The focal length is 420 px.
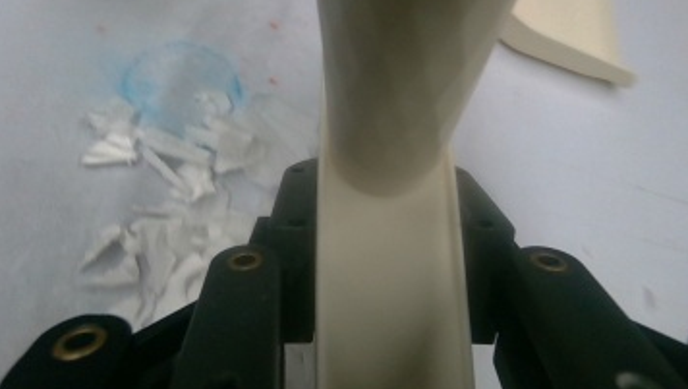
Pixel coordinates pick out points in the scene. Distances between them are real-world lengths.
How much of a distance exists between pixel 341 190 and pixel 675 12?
1.128ft

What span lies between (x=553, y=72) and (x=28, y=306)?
0.266 m

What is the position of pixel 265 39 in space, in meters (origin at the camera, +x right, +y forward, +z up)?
(-0.035, 0.186, 0.069)

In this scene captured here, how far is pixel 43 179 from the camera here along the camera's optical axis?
142mm

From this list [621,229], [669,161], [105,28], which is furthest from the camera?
[669,161]

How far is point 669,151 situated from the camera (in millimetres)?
250

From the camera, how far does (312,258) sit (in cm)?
8.1

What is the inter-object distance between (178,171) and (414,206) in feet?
0.342

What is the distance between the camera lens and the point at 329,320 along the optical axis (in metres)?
0.074

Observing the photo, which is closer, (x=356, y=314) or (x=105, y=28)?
(x=356, y=314)

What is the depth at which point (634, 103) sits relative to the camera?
253 millimetres

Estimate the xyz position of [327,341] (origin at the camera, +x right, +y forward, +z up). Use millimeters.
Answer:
(-3, 72, -25)

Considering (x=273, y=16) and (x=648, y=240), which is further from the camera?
(x=648, y=240)

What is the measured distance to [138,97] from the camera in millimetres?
161

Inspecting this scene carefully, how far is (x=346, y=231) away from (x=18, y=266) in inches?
4.63

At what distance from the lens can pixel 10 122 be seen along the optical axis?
0.473 ft

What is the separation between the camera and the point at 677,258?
0.225m

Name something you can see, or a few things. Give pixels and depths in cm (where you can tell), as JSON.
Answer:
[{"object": "faint blue ring stain", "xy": [176, 72]}, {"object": "cream brush handle", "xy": [391, 279], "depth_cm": 7.7}, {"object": "cream dustpan", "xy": [569, 18], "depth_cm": 25.5}, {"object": "white table", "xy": [18, 68], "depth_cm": 15.0}]
